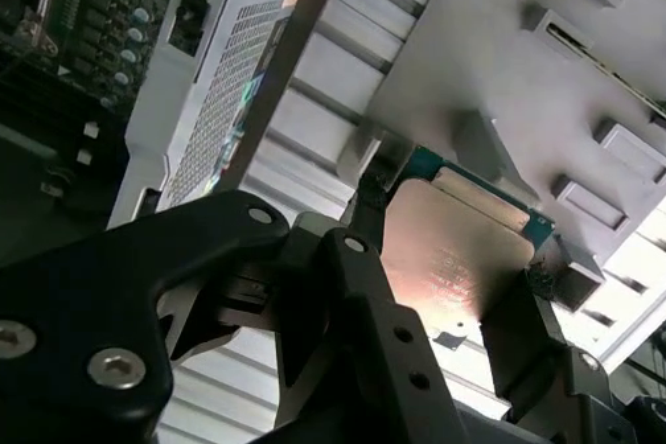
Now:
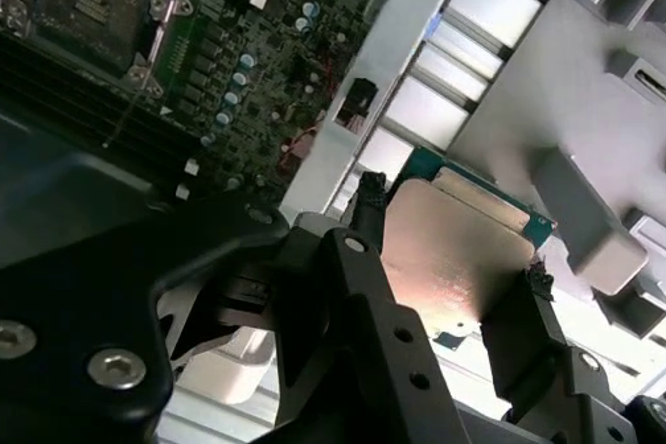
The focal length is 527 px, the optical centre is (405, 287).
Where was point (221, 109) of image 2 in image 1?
[121, 68]
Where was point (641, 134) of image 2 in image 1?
[563, 95]
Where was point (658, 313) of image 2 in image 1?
[590, 285]
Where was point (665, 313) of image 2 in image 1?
[597, 285]
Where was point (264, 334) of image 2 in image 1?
hidden
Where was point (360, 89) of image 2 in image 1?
[190, 5]
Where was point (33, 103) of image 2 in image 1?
out of view
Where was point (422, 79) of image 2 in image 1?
[331, 38]
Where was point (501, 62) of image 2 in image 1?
[413, 20]
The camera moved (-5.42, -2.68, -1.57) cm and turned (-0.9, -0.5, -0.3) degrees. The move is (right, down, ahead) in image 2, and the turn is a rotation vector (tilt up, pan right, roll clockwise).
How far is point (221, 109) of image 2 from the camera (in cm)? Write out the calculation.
Same point in image 1: (121, 68)
Lens distortion: small
Corrected for the turn = (121, 68) rotated by (0.9, 0.5, 0.3) degrees = (126, 58)
Shift in x = 126 - 221 = -95 px
Pixels from centre = 126 - 405 = -279 px
Depth = (focal length * move right - pixels from centre * move ahead) / shift = (527 * (-5.42) - (-279) * (-1.57)) / (-95) = (-2856.34 - 438.03) / (-95) = -3294.37 / (-95) = 34.7 cm
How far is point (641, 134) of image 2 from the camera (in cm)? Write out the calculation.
Same point in image 1: (563, 95)
Lens distortion: small
Corrected for the turn = (563, 95) rotated by (0.9, 0.5, 0.3) degrees = (570, 86)
Shift in x = 570 - 641 = -71 px
Pixels from centre = 570 - 405 = 165 px
Depth = (focal length * move right - pixels from centre * move ahead) / shift = (527 * (-5.42) - 165 * (-1.57)) / (-71) = (-2856.34 - (-259.05)) / (-71) = -2597.29 / (-71) = 36.6 cm
